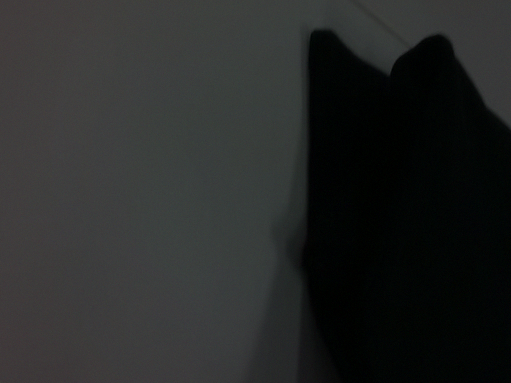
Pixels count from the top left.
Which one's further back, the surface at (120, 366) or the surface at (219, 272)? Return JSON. {"answer": "surface at (219, 272)"}
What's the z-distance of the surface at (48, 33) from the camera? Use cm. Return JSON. {"answer_cm": 19.7}
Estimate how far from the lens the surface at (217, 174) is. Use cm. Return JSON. {"answer_cm": 22.6}
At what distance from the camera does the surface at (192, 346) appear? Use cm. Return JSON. {"answer_cm": 19.3}
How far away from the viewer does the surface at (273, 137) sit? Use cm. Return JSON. {"answer_cm": 25.3}
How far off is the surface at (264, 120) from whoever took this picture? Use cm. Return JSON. {"answer_cm": 25.4}
